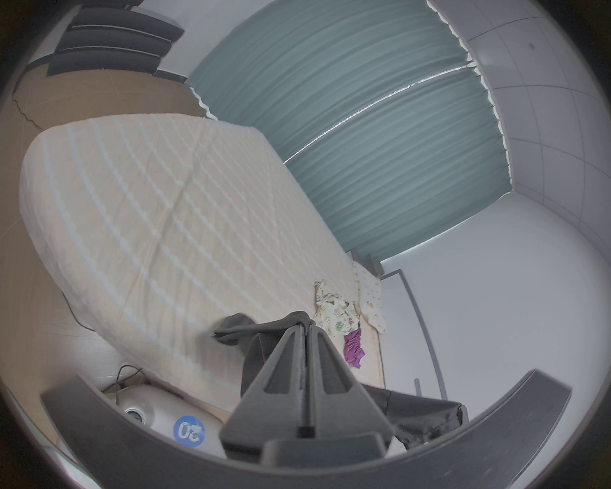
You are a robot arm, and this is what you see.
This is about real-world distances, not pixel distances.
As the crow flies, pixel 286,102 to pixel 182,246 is 5.6ft.
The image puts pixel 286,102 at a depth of 4.3ft.
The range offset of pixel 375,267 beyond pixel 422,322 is 2.6ft.
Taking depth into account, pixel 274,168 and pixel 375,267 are 5.3ft apart.
